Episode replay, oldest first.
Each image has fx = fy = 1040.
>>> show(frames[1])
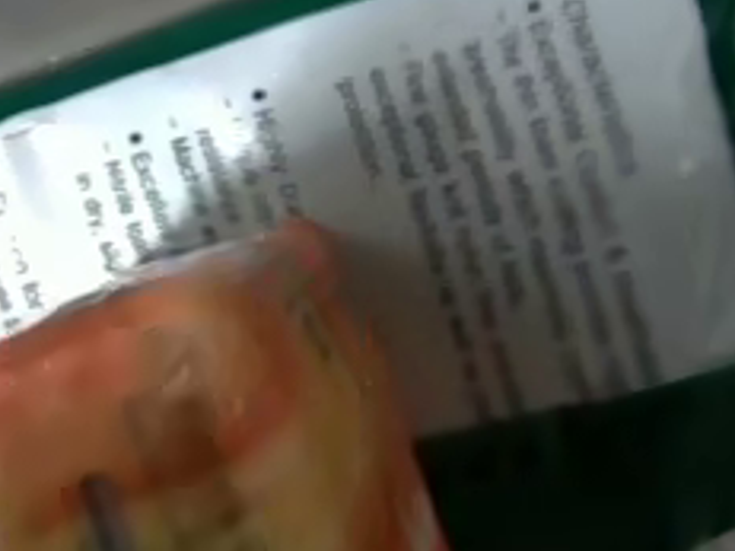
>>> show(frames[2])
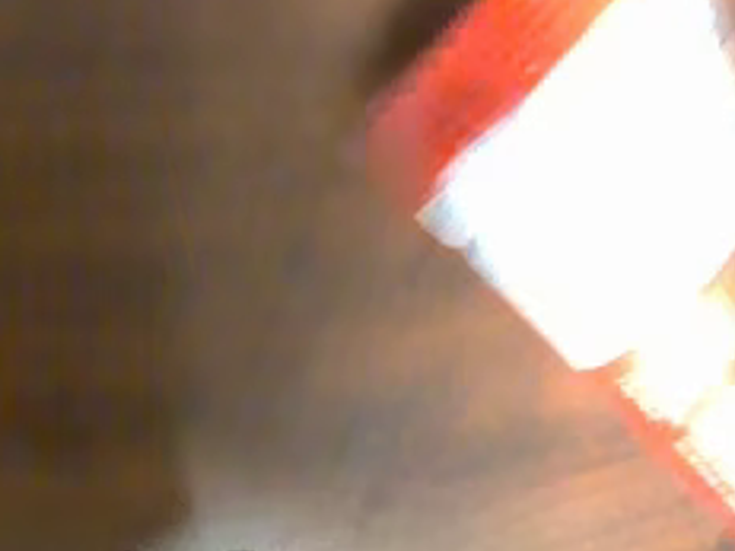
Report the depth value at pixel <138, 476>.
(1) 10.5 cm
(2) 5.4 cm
1
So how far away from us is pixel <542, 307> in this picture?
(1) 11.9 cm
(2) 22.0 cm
1
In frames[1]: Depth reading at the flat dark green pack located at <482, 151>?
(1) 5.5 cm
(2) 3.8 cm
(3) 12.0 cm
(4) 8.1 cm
3
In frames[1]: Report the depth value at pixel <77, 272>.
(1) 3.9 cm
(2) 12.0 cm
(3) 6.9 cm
2
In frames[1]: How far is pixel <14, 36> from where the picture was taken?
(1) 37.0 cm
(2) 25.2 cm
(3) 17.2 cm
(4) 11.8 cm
4
